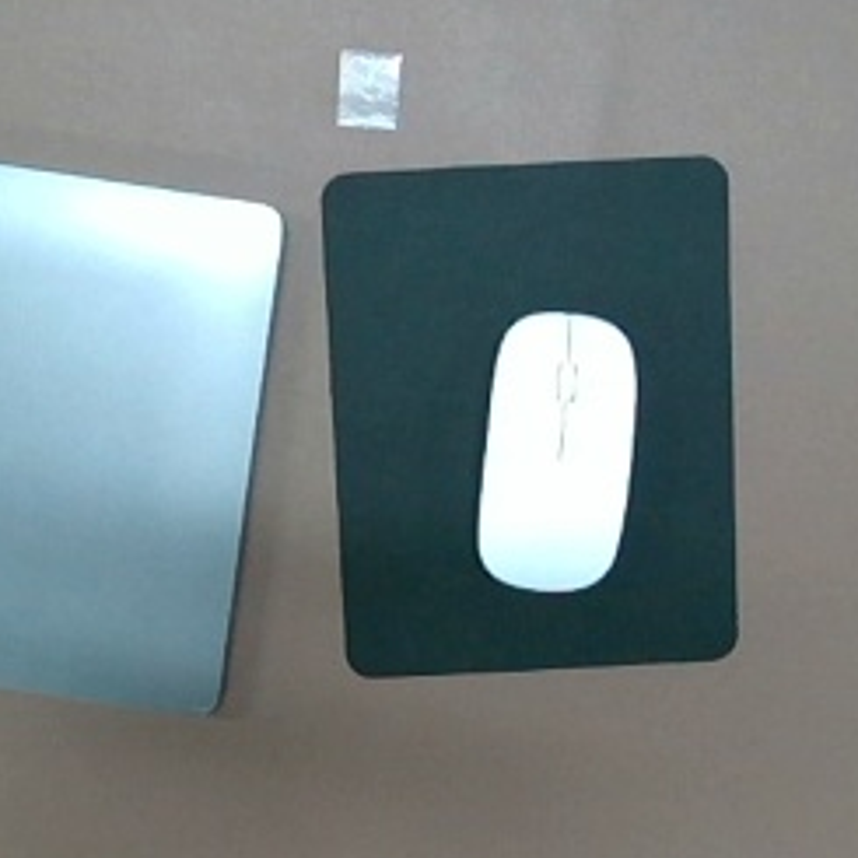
Please tell me the depth of the small pale scrap as seen from the camera.
=> 0.539 m.
Can the hand, opened 0.095 m, get around the white oval mouse?
=> Yes.
What is the true length of the white oval mouse, not its size in pixels?
=> 0.114 m.
